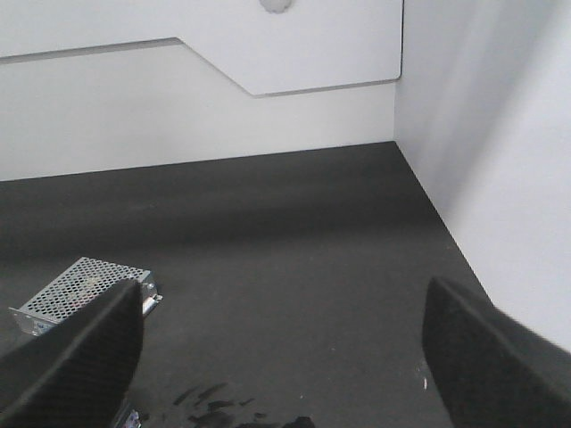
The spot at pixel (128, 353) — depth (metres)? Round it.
0.11m
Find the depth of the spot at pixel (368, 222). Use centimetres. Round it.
63cm
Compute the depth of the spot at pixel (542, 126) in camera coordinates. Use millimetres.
358mm
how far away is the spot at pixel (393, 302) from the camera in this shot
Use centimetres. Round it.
49cm
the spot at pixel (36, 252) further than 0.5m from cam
yes
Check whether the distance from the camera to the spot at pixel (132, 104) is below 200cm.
yes
